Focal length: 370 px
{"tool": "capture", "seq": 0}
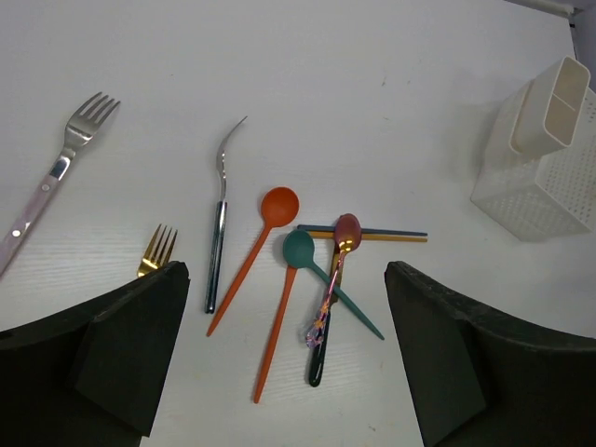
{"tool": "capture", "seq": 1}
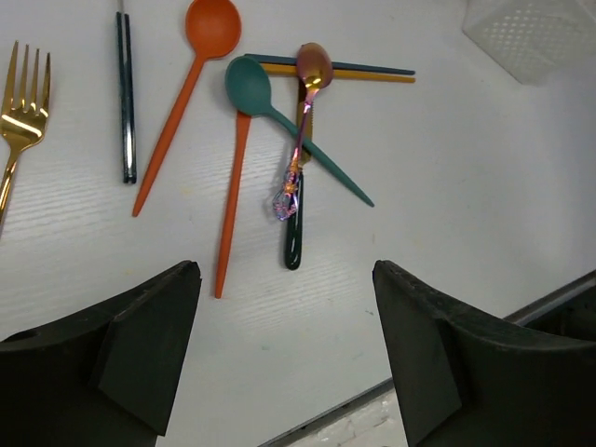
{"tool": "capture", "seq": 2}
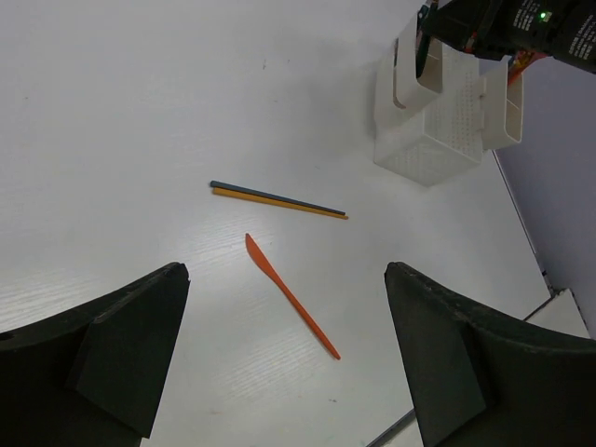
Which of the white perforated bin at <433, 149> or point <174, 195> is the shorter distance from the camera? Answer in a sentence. Checking the white perforated bin at <433, 149> against point <174, 195>, the one with less depth is point <174, 195>.
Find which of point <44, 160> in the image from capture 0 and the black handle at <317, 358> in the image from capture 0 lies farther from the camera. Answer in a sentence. In terms of distance to the camera, between point <44, 160> in the image from capture 0 and the black handle at <317, 358> in the image from capture 0 the larger belongs to the black handle at <317, 358> in the image from capture 0.
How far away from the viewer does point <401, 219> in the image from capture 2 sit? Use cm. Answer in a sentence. Relative to the camera, point <401, 219> in the image from capture 2 sits at a depth of 55.5 centimeters.
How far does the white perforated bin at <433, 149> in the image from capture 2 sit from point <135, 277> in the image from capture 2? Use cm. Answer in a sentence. Point <135, 277> in the image from capture 2 and the white perforated bin at <433, 149> in the image from capture 2 are 40.4 centimeters apart.
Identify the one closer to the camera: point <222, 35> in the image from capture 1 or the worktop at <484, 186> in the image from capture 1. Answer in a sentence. When point <222, 35> in the image from capture 1 and the worktop at <484, 186> in the image from capture 1 are compared by distance to the camera, the closer is point <222, 35> in the image from capture 1.
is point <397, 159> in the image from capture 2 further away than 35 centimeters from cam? Yes
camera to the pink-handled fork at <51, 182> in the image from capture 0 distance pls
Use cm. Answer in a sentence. Along the camera's viewing axis, the pink-handled fork at <51, 182> in the image from capture 0 is 33.1 centimeters out.
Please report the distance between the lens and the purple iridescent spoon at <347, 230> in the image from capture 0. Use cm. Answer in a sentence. The distance from the camera to the purple iridescent spoon at <347, 230> in the image from capture 0 comes out to 42.8 centimeters.
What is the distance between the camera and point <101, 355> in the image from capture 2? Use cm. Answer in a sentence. Looking through the camera, point <101, 355> in the image from capture 2 is about 8.7 centimeters away.
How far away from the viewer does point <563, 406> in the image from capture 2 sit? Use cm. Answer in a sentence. The z-distance from the camera to point <563, 406> in the image from capture 2 is 5.5 centimeters.
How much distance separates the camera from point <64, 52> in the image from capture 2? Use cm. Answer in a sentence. Point <64, 52> in the image from capture 2 appears at a camera distance of 37.6 centimeters.
